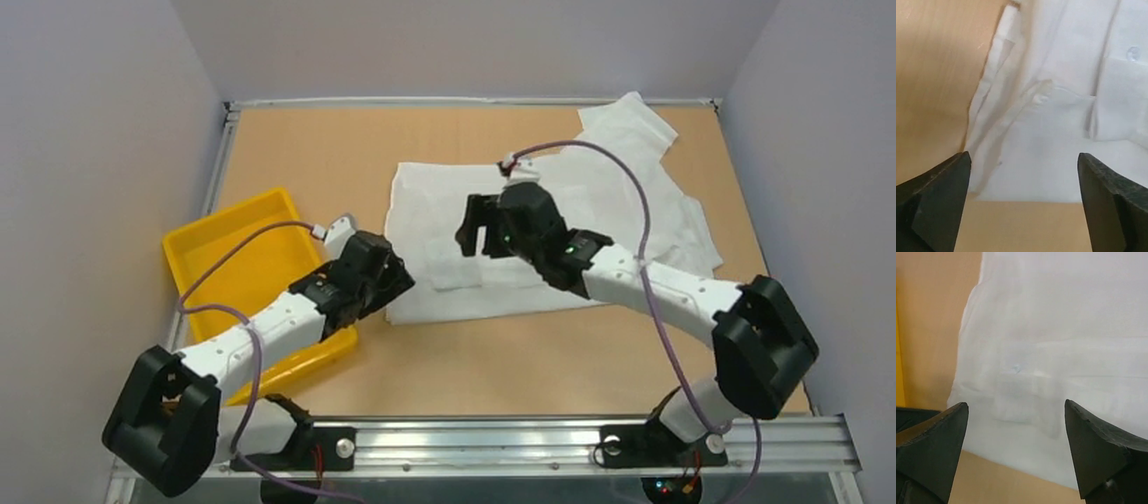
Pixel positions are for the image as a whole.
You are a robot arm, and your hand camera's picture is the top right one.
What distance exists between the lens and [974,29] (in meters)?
0.176

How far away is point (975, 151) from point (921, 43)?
0.080 metres

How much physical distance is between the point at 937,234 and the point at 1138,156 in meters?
0.227

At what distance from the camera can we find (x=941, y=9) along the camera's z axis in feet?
0.541

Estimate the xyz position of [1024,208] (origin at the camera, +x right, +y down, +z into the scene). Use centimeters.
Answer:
(0.2, 7.1, 22.7)

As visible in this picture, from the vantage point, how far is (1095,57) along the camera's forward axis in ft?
0.718

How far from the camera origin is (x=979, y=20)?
175 millimetres

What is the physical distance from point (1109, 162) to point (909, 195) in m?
0.206

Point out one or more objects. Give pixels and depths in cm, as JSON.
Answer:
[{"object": "buttoned cuff", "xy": [1132, 53], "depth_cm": 23.4}]

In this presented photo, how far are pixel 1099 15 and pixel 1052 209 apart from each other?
0.172 m

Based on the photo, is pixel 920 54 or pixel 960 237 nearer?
pixel 920 54

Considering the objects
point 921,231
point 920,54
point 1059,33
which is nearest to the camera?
point 921,231

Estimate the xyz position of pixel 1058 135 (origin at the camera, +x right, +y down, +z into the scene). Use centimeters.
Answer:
(3.0, 0.8, 22.0)

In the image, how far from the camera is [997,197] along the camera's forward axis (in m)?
0.211

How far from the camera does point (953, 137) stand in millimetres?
188

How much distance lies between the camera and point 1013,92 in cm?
19.6

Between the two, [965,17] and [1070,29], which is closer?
[965,17]

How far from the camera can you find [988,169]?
20.1cm
